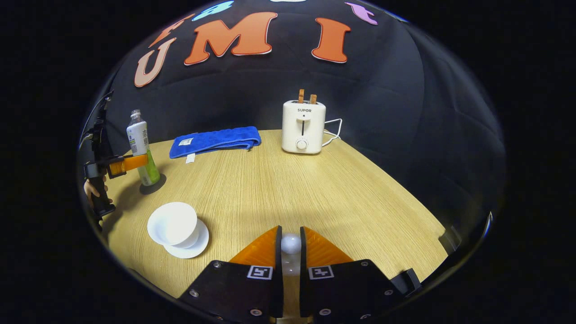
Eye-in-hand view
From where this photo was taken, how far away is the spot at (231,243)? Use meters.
The camera is 0.174 m from the spot at (231,243).
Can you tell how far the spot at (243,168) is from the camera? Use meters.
Roughly 0.374 m from the viewpoint.
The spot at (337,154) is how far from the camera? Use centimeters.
Its depth is about 47.7 cm.
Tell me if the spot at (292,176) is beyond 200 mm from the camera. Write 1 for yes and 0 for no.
1
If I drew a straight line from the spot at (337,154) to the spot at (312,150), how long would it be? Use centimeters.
Estimated: 9.5 cm.
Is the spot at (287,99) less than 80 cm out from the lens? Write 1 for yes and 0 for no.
1
